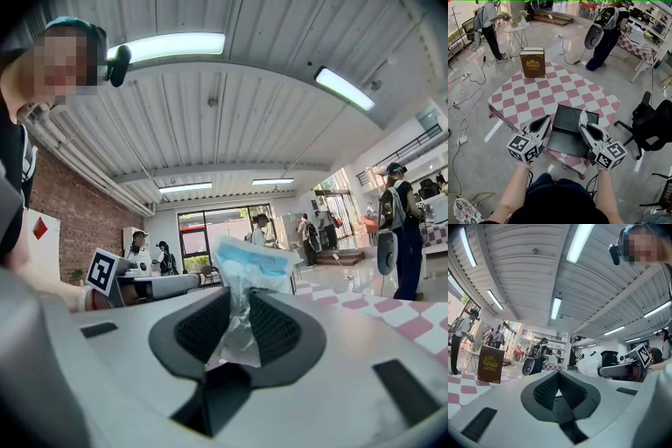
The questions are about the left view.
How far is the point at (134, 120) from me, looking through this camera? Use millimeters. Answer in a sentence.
The point at (134, 120) sits 1402 millimeters from the camera.
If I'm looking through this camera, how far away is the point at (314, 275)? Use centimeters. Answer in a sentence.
The point at (314, 275) lies at roughly 260.1 centimeters from the camera.
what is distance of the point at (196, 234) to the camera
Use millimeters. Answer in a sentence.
From the viewpoint of this photo, the point at (196, 234) is 4354 millimeters away.
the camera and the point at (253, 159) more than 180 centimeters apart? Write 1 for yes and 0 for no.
1
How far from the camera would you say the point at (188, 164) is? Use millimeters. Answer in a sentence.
The camera is separated from the point at (188, 164) by 2655 millimeters.
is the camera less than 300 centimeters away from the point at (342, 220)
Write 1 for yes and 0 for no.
0
